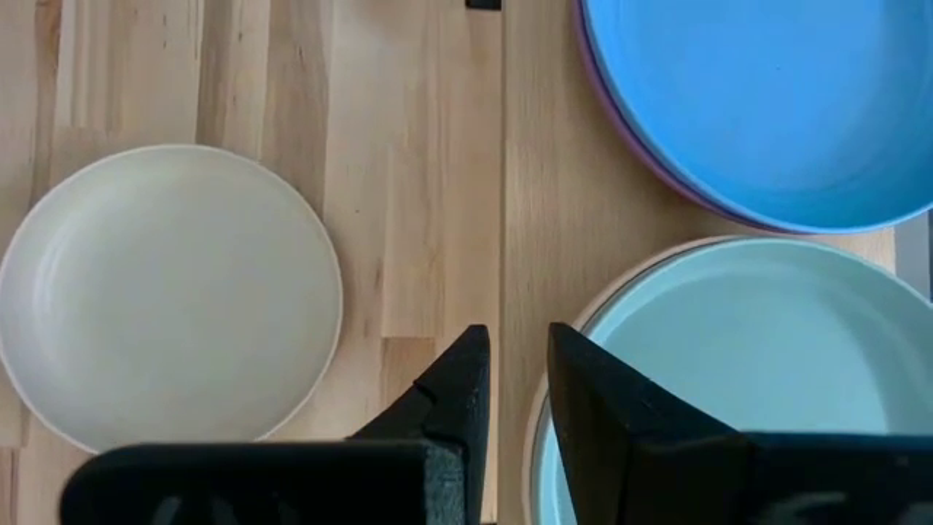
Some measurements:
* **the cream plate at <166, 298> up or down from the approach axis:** down
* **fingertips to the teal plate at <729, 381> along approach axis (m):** 0.07
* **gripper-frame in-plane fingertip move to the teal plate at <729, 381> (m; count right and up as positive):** [0.10, -0.06]
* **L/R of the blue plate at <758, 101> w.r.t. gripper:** right
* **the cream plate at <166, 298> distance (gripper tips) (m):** 0.30
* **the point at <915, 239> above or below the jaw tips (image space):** above
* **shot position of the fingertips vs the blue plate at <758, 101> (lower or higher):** lower
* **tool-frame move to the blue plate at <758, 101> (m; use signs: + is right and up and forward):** [0.12, 0.05, 0.13]
